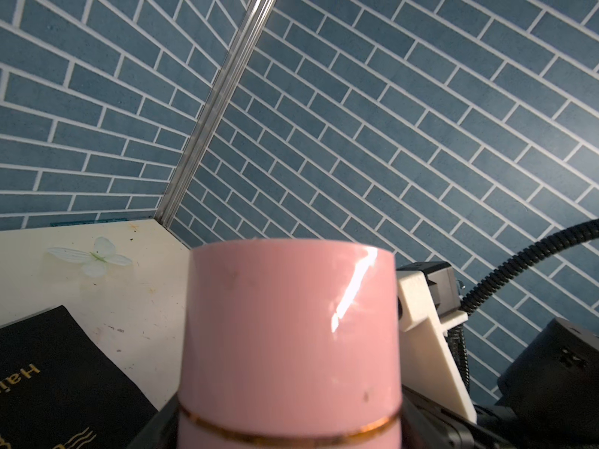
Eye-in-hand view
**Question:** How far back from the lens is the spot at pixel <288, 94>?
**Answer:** around 60.7 centimeters

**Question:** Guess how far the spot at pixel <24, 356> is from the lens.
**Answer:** around 24.1 centimeters

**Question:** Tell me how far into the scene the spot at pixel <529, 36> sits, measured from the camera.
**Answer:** around 49.0 centimeters

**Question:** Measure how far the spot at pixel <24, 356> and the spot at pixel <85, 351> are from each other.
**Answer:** around 5.3 centimeters

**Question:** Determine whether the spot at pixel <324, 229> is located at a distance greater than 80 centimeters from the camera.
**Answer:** no

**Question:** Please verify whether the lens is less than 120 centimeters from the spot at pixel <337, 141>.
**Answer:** yes

